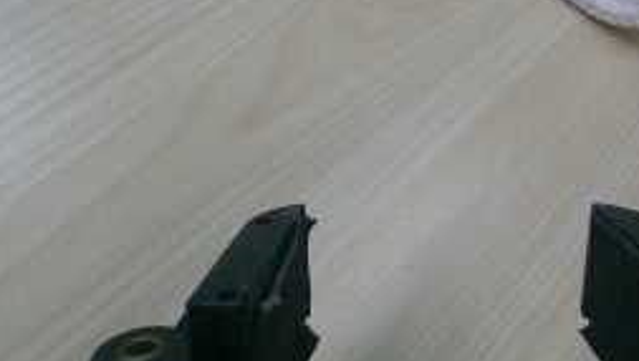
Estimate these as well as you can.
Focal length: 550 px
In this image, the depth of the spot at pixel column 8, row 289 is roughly 154 mm.
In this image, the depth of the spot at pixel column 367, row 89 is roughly 192 mm.
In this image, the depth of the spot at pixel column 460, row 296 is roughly 148 mm.
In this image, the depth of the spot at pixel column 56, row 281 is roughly 155 mm.
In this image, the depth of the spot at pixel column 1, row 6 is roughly 216 mm.
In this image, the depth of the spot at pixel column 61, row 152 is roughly 179 mm.
